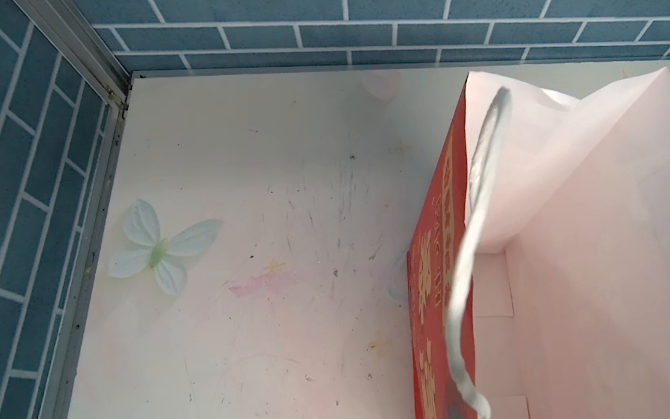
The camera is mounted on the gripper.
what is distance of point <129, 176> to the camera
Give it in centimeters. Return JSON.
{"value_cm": 52.0}

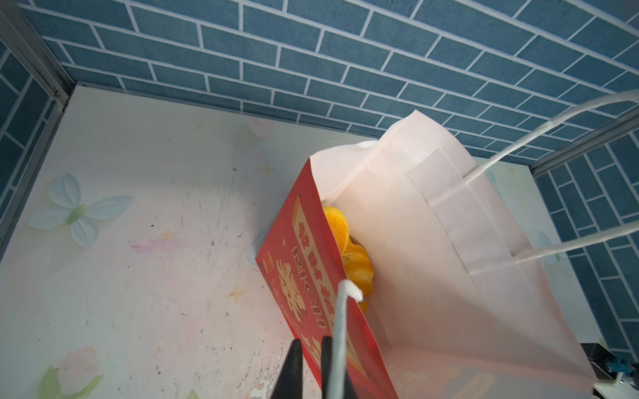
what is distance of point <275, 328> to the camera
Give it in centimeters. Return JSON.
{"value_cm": 34.5}

